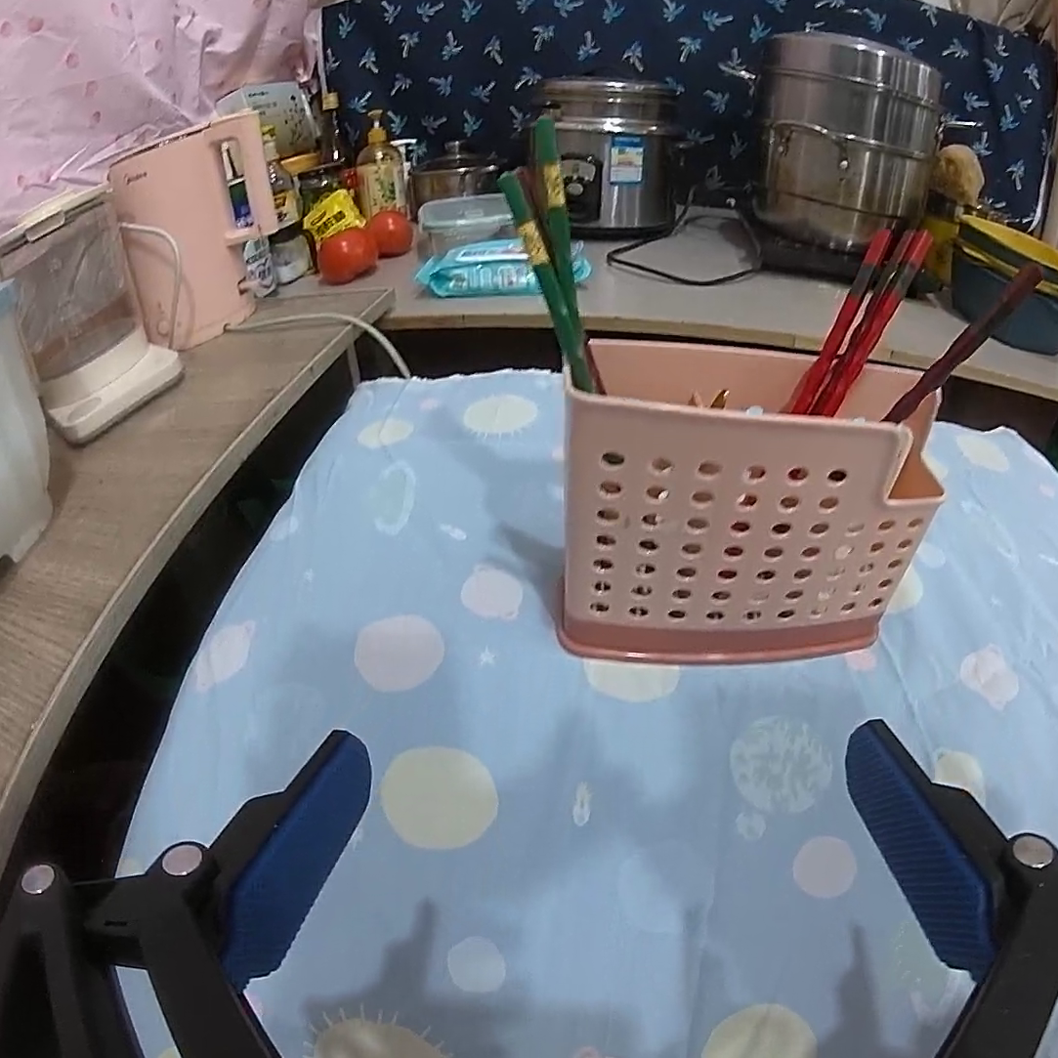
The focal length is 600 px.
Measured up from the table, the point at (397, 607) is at 0 inches.
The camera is 10 inches above the table.
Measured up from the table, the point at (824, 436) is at 5 inches.
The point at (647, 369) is 5 inches above the table.
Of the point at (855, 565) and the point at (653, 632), the point at (855, 565) is higher.
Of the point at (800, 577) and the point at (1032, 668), the point at (800, 577) is higher.
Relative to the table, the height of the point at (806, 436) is 5 inches.
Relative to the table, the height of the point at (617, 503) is 4 inches.
